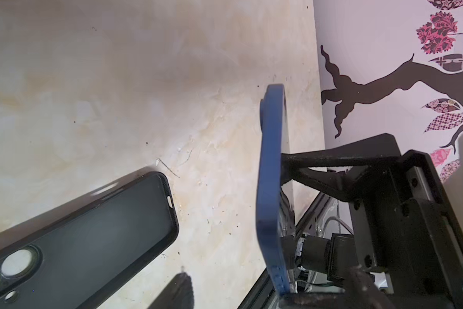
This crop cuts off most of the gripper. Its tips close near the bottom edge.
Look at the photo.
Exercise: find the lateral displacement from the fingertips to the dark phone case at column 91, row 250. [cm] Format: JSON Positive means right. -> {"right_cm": -14}
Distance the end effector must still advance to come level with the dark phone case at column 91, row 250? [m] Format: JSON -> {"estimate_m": 0.09}
